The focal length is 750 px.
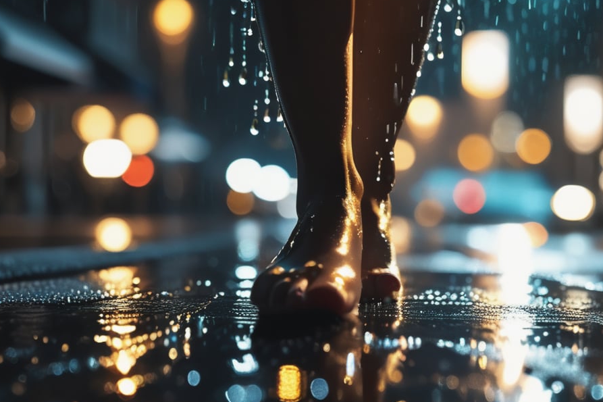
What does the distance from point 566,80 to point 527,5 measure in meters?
37.2

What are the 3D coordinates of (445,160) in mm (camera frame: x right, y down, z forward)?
(8851, -2494, 45850)

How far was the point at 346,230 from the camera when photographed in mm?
1556

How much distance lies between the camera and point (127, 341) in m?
1.13

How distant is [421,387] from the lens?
84 centimetres

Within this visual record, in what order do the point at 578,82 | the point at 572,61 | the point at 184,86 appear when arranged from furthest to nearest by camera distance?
the point at 578,82, the point at 572,61, the point at 184,86

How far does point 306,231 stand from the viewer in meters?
1.55

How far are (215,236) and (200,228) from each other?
8.70ft

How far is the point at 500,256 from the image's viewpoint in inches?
157

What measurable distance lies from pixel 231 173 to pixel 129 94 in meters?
12.8

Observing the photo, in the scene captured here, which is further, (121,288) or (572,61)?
(572,61)

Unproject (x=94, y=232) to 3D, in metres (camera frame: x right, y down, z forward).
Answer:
(-1.87, 0.28, 6.88)

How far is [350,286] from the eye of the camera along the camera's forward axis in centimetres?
140

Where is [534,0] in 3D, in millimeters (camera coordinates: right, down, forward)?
(1736, -1495, 5531)

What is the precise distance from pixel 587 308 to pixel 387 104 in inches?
27.4

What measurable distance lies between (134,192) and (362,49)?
22328 mm

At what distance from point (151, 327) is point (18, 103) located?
19.7 meters

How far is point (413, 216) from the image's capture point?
86.4 ft

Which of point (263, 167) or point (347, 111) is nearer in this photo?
point (347, 111)

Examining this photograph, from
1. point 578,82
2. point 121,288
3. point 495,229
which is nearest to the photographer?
point 121,288

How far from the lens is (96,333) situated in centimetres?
121

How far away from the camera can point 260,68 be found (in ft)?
9.52

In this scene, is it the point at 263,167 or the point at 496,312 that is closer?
the point at 496,312
